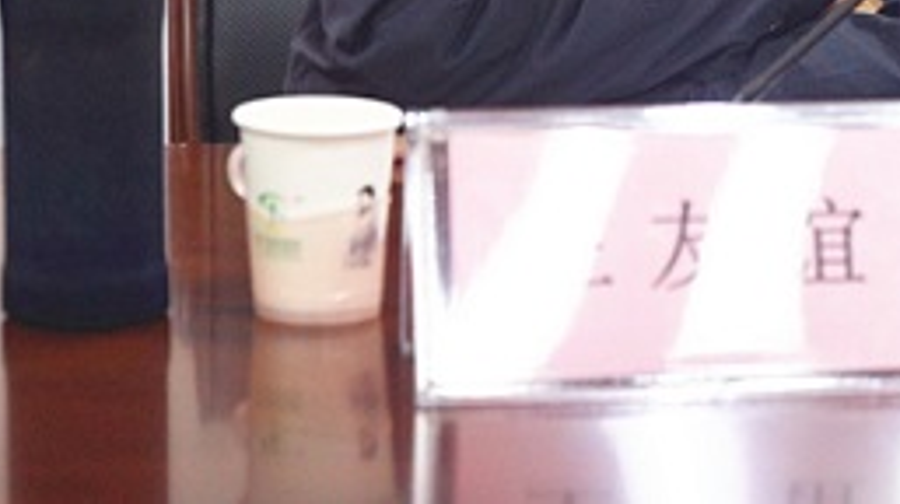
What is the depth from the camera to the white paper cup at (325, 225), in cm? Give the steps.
Opposite edges: (313, 94), (313, 328)
Actual size across the line of sight ≈ 9.7 cm
Size in the image = 328 − 94 = 234 px
Focal length ≈ 4340 px
Depth = focal length × actual size ÷ size in the image = 4340 × 9.7 ÷ 234 = 179.9 cm
